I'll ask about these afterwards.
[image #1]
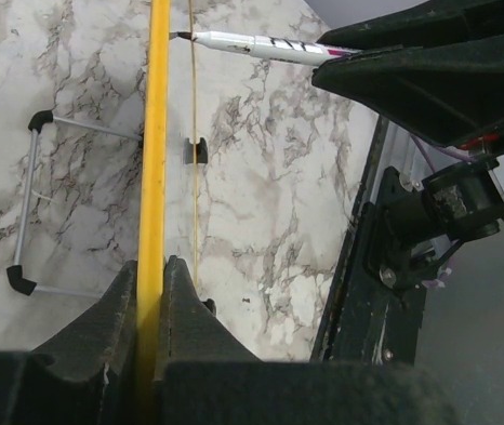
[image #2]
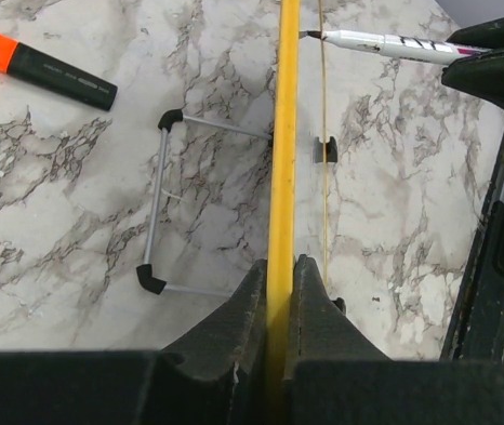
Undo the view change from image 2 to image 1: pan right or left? left
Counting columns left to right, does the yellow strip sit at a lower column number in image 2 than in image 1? no
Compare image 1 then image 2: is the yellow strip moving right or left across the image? right
